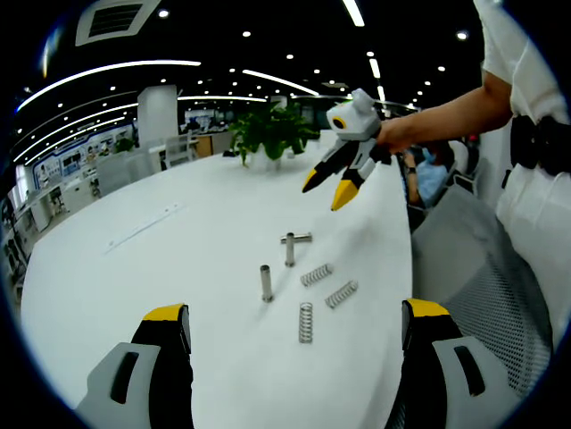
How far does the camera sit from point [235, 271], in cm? 28.9
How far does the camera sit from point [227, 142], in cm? 429.4
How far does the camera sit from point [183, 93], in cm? 455.4
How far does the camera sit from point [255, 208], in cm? 48.6
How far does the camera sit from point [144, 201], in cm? 53.1
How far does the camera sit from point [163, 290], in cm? 23.2
